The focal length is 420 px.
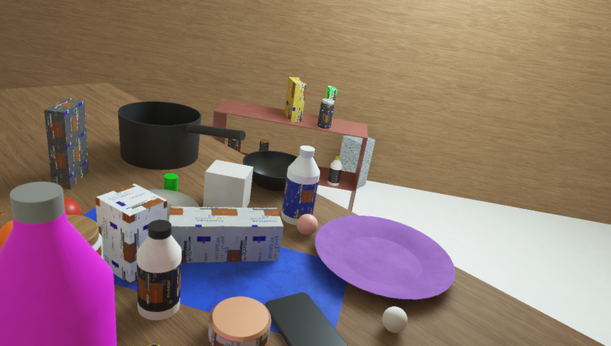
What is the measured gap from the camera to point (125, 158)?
3.426 feet

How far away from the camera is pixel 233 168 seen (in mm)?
895

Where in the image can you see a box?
(67, 142)

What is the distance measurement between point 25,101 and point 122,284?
0.98 meters

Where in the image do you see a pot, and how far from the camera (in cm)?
(163, 139), 100.6 cm

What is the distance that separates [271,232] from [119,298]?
0.848 feet

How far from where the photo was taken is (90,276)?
0.994ft

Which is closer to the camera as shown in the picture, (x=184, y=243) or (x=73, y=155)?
(x=184, y=243)

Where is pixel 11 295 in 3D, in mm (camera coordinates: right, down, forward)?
(-191, 80, 275)

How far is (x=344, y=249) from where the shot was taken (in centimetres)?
82.8

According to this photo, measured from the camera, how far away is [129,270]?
0.65 m

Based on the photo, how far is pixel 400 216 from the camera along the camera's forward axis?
2.76 m

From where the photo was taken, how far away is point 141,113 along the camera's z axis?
1.14 metres

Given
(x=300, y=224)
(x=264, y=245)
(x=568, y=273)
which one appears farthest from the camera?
(x=568, y=273)

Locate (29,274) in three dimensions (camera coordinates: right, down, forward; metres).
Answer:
(-0.180, 0.067, 0.276)

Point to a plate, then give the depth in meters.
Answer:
[385,257], 0.824 meters

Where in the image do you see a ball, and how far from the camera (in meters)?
(395, 319), 0.629 meters

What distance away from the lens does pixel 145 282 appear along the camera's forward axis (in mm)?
575

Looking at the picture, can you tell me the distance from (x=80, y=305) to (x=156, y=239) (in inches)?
10.77

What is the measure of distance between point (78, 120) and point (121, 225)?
1.259ft

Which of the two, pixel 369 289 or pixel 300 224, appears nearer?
pixel 369 289
